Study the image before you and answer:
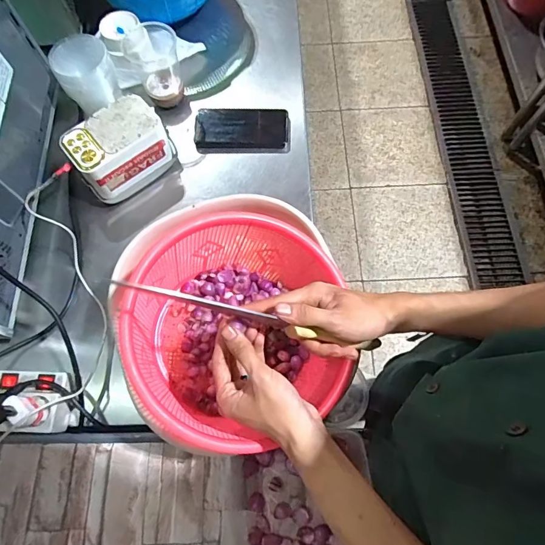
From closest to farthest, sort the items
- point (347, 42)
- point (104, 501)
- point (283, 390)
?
point (283, 390)
point (104, 501)
point (347, 42)

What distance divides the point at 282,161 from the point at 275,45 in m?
0.294

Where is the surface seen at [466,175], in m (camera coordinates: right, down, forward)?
(0.806, -0.402, 1.661)

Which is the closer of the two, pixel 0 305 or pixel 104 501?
pixel 104 501

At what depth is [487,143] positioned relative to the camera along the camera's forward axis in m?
1.708

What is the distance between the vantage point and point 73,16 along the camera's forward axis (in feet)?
2.474

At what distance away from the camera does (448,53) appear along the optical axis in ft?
6.217

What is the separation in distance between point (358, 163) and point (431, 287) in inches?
23.31

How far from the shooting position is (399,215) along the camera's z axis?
1.595 meters

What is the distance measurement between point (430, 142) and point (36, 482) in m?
1.755

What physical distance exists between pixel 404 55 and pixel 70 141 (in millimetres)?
1761

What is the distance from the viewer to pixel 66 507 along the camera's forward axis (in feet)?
1.636

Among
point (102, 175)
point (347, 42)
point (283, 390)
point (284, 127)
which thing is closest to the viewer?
point (283, 390)

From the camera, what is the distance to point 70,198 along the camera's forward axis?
0.676 metres

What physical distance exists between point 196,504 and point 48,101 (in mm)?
689

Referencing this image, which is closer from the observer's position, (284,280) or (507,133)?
(284,280)

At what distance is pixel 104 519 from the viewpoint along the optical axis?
0.493 metres

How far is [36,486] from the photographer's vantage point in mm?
506

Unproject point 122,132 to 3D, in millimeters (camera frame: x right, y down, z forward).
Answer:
(-234, -220, 625)

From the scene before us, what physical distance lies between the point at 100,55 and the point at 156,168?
0.738 ft

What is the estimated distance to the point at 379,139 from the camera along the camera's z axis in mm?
1722

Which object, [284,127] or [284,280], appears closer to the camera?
[284,280]

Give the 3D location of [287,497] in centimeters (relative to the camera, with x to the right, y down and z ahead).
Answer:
(1.9, 27.9, 49.6)
